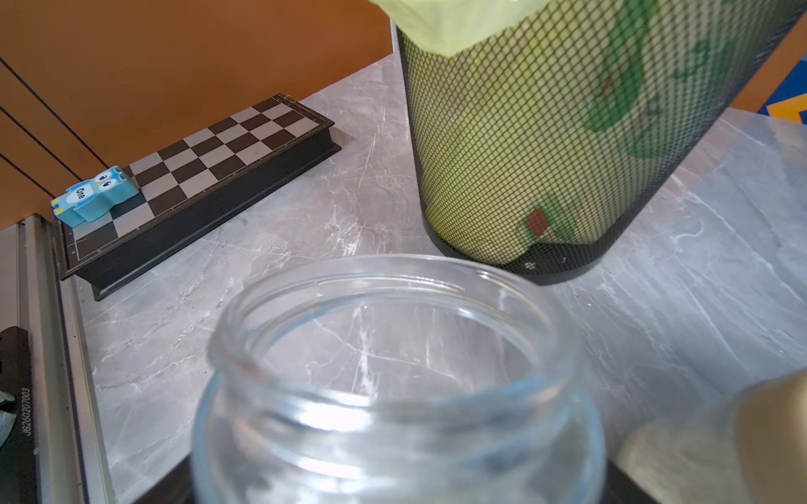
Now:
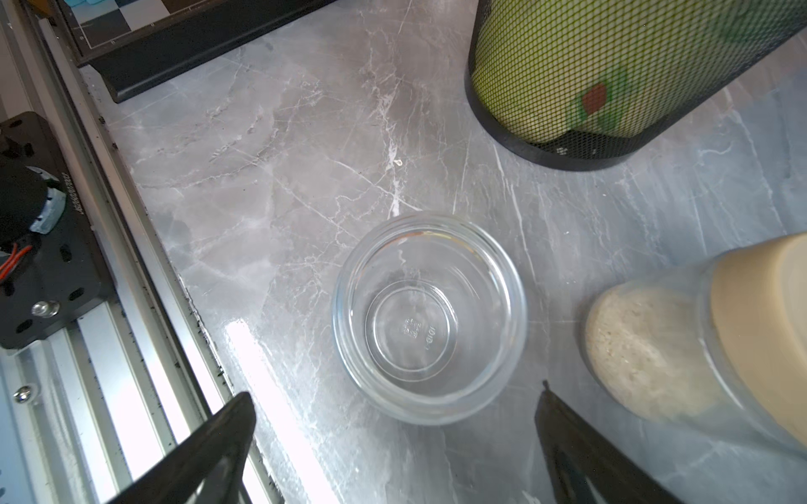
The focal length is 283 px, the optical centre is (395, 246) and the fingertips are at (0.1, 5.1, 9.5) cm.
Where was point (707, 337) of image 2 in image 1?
out of view
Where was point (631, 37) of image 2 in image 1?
[545, 168]
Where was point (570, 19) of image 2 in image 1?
[488, 162]
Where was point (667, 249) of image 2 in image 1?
[684, 357]
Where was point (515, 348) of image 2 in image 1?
out of view
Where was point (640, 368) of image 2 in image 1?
out of view
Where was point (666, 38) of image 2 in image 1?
[577, 164]
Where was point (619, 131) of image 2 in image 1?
[579, 239]
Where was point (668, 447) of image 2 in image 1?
out of view
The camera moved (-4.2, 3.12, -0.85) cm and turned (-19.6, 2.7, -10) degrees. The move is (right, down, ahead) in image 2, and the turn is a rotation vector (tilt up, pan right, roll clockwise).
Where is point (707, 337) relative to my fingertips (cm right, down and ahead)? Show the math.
Match in image 1: out of view, so can't triangulate
Depth by eye ≈ 12.2 cm
Right of the camera ≈ 13.5 cm
Down from the camera ≈ 3.7 cm
From the fingertips = (right, down, depth) - fingertips = (13.5, 3.7, 12.2) - (0.1, 5.1, 9.5) = (13.4, -1.4, 2.7) cm
Between the fingers? no
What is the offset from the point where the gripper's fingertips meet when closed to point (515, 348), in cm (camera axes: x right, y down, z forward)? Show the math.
Match in image 1: out of view, so can't triangulate
Depth by eye ≈ 12.2 cm
Right of the camera ≈ 5.2 cm
Down from the camera ≈ 4.1 cm
From the fingertips = (right, down, depth) - fingertips = (5.2, 4.1, 12.2) - (0.1, 5.1, 9.5) = (5.1, -1.0, 2.7) cm
Between the fingers? no
